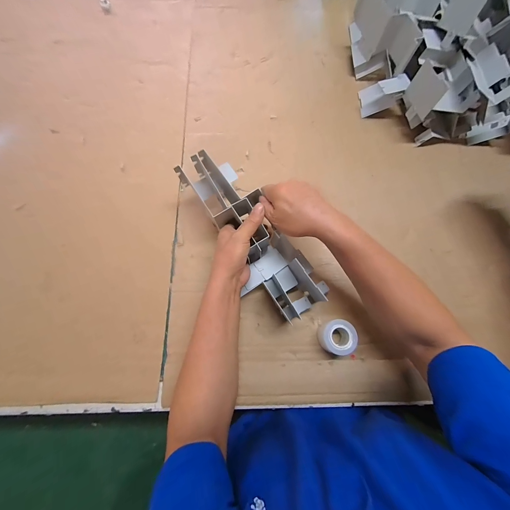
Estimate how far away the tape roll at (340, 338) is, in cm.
41.1
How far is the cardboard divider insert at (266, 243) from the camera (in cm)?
43.4
